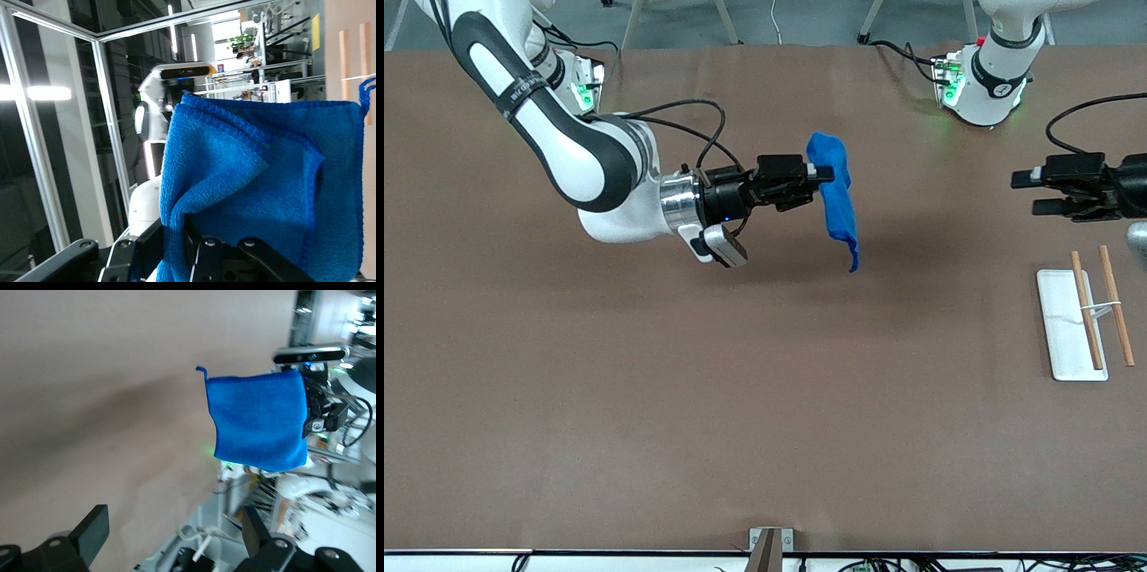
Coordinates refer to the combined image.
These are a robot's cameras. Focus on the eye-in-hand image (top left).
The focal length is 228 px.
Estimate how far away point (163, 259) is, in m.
0.125
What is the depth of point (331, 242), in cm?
13.4
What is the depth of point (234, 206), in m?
0.133
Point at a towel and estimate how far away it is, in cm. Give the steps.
Pixel: (264, 194)
Edges: (162, 180), (361, 180)
Span in the image = 361 − 162 = 199 px
Actual span ≈ 12.4 cm
Distance from the camera = focal length × actual span ÷ span in the image = 228 × 12.4 ÷ 199 = 14.2 cm
